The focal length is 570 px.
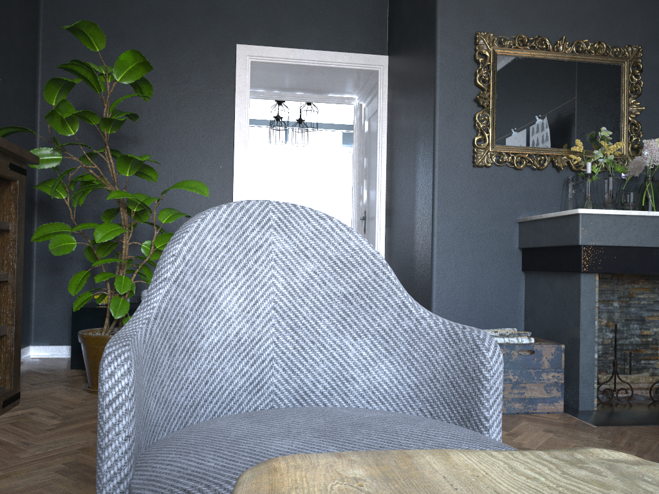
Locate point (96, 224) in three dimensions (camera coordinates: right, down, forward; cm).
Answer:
(-125, -17, 305)

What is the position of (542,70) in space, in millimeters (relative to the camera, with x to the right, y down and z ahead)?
(1234, -1078, 3310)

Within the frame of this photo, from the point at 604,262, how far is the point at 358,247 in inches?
80.1

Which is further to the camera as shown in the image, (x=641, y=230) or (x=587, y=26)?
(x=587, y=26)

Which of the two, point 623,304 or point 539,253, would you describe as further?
point 623,304

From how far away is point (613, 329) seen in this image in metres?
3.33

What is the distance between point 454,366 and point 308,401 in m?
0.30

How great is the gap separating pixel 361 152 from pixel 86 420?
11.6ft

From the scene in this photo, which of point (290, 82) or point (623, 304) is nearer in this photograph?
point (623, 304)

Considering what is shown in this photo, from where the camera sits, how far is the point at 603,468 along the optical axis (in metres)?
0.39

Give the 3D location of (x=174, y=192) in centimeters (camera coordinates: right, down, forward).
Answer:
(-112, -46, 411)

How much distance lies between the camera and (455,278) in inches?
127

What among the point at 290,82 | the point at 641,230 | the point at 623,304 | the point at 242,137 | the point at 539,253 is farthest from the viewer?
the point at 290,82

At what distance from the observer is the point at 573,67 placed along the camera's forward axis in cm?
334

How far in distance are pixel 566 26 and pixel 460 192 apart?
46.8 inches

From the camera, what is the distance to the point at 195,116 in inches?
163

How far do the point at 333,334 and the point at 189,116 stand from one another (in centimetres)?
338

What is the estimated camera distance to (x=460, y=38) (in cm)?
326

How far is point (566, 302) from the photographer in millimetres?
2872

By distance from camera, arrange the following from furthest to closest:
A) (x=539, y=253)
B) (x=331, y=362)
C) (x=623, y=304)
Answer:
(x=623, y=304) → (x=539, y=253) → (x=331, y=362)

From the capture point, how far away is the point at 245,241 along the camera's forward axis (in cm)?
110

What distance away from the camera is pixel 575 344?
2.79 metres

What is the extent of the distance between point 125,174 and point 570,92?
2564mm
